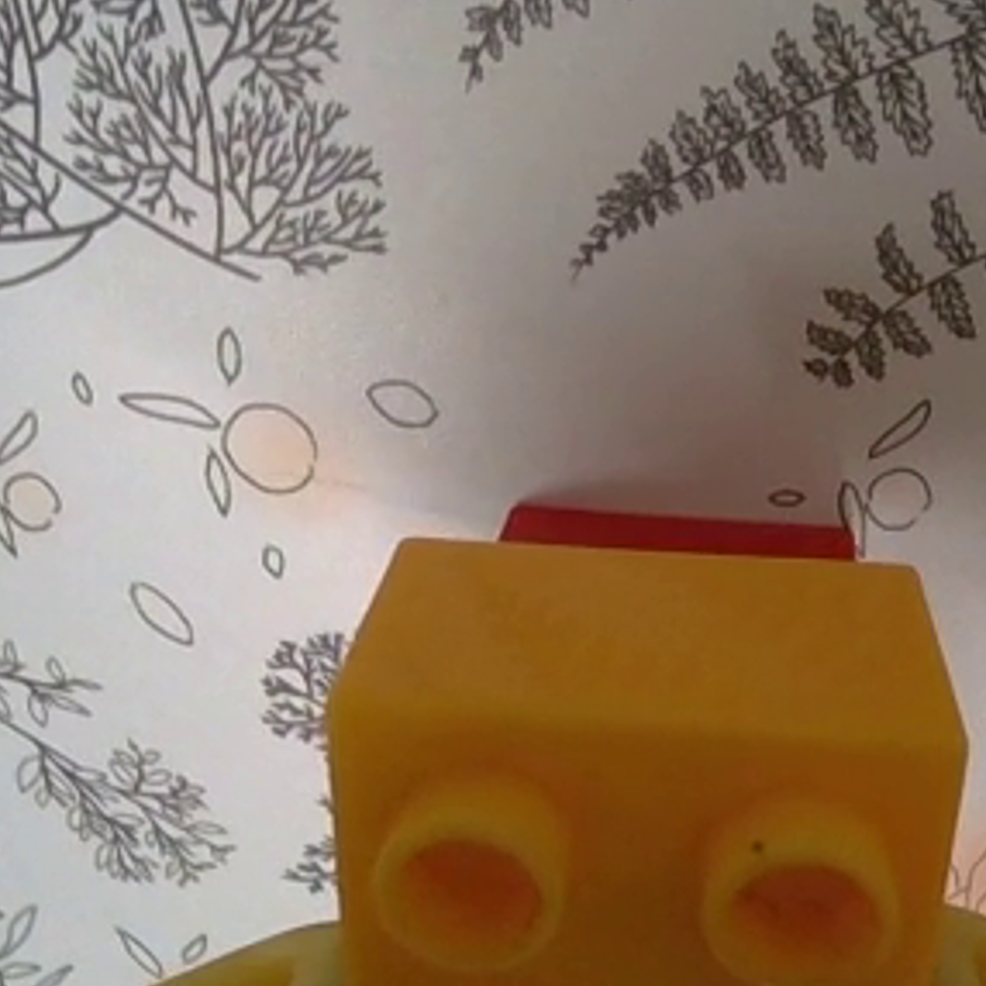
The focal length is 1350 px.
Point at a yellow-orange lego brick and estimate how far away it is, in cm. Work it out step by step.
Position in the image: (649, 787)
Edge pixels: (343, 922), (936, 922)
Size in the image = 936 - 343 = 593 px
True size ≈ 3.1 cm
Distance from the camera = focal length · true size / size in the image = 1350 · 3.1 / 593 = 7.1 cm
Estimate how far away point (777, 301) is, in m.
0.115
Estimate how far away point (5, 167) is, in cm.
11.8
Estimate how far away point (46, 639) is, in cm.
13.7
